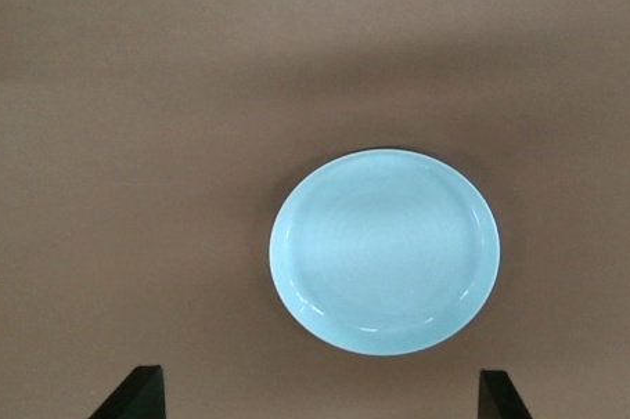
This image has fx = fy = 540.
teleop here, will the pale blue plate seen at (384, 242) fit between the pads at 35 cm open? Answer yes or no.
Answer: Yes
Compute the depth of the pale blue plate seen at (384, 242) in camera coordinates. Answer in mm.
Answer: 439 mm
